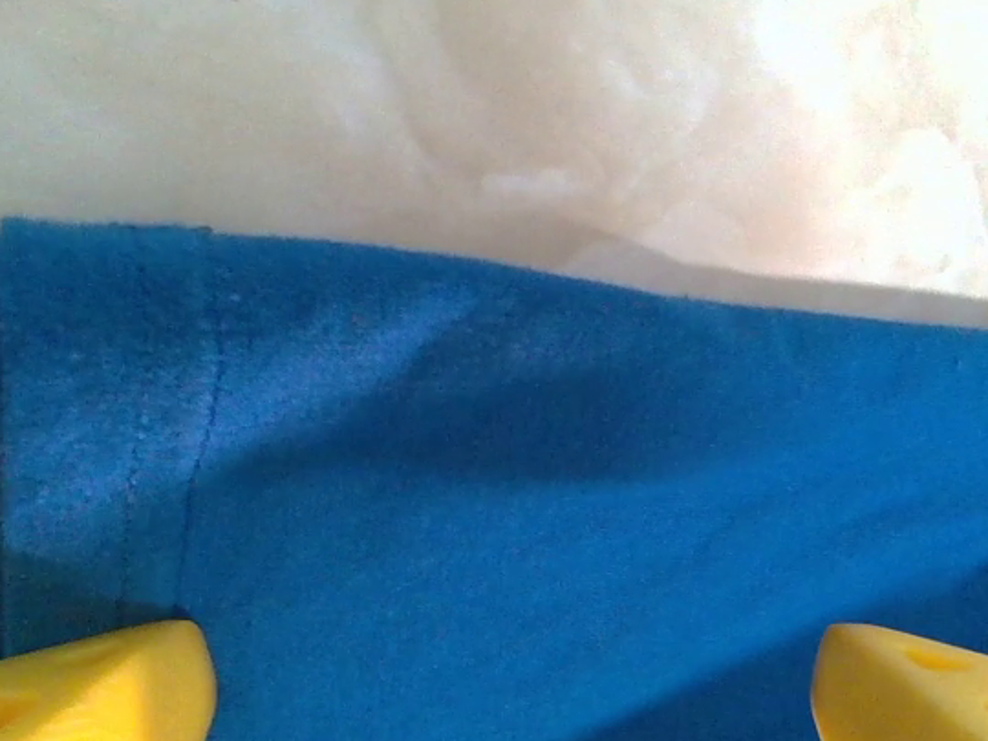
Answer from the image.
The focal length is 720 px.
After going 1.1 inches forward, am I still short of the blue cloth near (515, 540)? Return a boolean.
False
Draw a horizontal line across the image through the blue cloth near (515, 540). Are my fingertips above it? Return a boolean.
False
